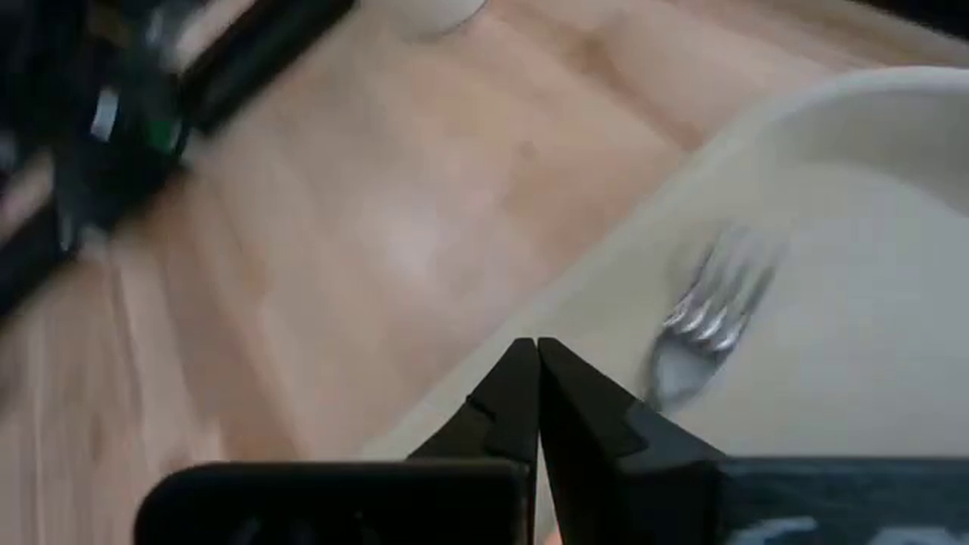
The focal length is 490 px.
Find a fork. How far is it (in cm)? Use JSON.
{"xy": [709, 311], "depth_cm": 18.0}
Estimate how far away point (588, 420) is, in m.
0.068
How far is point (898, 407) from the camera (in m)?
0.147
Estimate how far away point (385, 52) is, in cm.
32.7
